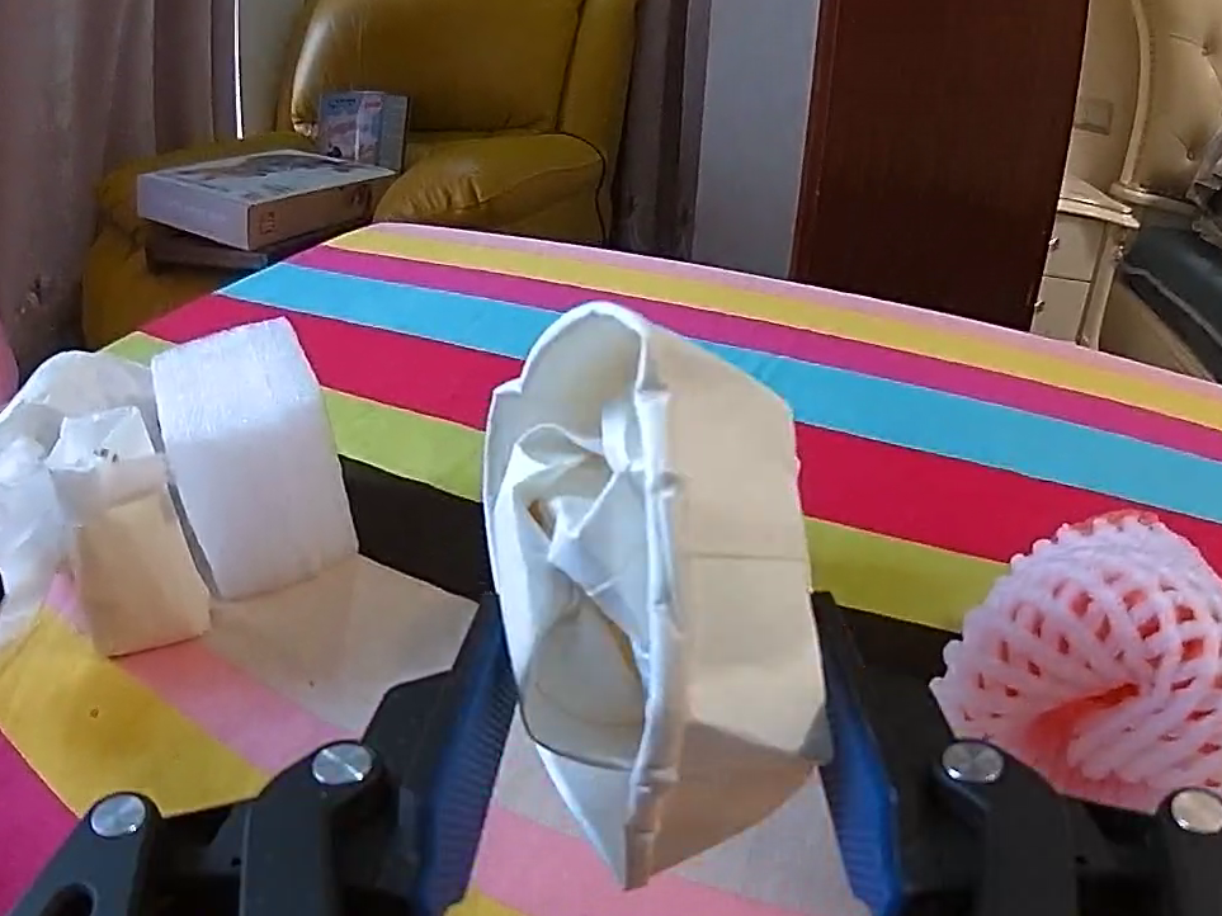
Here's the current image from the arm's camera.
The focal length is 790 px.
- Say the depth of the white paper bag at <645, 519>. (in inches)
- 3.7 in
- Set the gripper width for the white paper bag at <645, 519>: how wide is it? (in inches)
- 1.6 in
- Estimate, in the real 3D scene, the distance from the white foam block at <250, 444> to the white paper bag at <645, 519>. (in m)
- 0.154 m
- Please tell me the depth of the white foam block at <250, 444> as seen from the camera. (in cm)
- 19.9 cm
